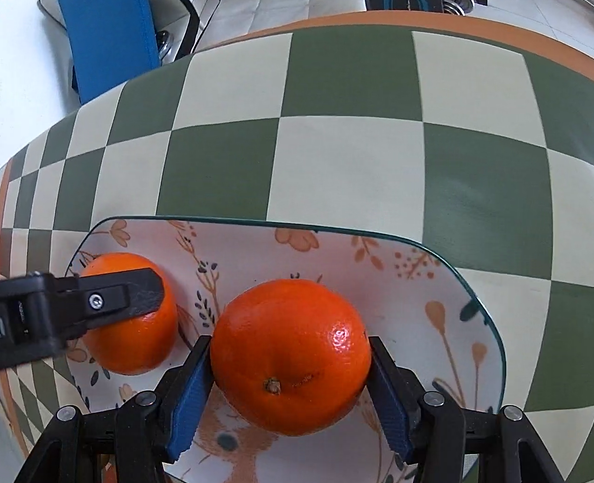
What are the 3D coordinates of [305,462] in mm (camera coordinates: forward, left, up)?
(123, -6, -120)

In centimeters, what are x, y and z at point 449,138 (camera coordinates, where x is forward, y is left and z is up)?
(13.2, -8.1, 5.7)

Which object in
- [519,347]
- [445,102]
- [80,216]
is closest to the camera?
[519,347]

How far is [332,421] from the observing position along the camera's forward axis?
83mm

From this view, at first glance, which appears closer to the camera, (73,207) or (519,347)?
(519,347)

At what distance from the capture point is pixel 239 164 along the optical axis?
0.161 metres

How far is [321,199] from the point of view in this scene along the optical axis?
146 millimetres

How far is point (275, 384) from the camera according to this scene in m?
0.078

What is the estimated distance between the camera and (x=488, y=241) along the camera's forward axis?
0.122m

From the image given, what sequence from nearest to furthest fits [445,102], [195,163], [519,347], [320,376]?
[320,376], [519,347], [445,102], [195,163]

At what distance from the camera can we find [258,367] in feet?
0.263

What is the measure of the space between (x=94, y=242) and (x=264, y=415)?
0.158 metres

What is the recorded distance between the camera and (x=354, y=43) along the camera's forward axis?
0.151 m

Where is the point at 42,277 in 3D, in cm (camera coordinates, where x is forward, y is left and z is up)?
(6.1, 7.7, -0.9)

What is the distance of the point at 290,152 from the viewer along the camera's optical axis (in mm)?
154

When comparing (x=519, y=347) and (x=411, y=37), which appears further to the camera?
(x=411, y=37)

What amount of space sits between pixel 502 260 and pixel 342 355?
0.331 feet

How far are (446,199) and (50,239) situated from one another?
0.342m

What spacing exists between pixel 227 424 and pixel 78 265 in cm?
14.8

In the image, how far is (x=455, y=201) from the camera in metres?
0.129

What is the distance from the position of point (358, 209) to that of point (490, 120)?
0.317 ft

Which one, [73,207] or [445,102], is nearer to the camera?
[445,102]

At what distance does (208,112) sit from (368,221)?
12.5 centimetres
